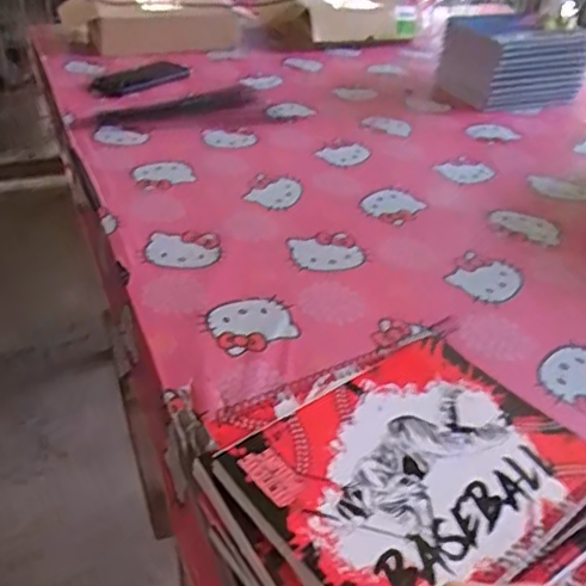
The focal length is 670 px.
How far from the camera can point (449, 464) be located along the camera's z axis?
41.4 centimetres

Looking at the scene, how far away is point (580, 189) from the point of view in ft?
2.928

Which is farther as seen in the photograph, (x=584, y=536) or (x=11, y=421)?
(x=11, y=421)

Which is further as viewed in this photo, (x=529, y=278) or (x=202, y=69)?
(x=202, y=69)

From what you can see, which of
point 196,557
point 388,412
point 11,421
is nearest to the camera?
point 388,412

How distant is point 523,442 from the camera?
1.414 feet

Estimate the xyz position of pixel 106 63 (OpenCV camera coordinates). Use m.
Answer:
(-0.342, -0.420, 1.200)

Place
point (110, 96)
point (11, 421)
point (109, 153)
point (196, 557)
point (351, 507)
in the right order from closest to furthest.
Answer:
point (351, 507) < point (196, 557) < point (109, 153) < point (110, 96) < point (11, 421)

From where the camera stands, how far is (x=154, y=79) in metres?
1.124

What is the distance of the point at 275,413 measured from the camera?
0.432 meters

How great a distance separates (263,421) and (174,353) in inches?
6.46

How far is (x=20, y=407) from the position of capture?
1582 millimetres

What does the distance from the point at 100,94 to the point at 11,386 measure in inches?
33.37

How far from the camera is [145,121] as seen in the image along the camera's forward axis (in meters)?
0.993

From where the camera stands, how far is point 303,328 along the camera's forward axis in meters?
0.614

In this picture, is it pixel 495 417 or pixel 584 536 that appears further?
pixel 495 417

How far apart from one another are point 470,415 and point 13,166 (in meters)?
1.506

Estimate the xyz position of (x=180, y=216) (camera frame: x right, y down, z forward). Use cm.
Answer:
(-12.7, -8.7, 75.4)

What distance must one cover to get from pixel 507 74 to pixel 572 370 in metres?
0.636

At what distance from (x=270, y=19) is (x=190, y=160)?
1.889ft

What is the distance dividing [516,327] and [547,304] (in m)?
0.056

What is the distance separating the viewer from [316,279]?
685 mm

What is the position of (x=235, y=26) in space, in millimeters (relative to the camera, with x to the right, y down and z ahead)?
(-115, -534, 1318)
